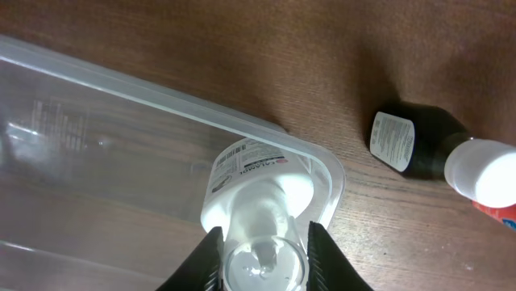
Q: Where's the container at (x=114, y=142) relative to the claw, left or right?
A: left
Q: Find the depth of the container at (x=114, y=142). [centimeters]
A: approximately 22.1 centimetres
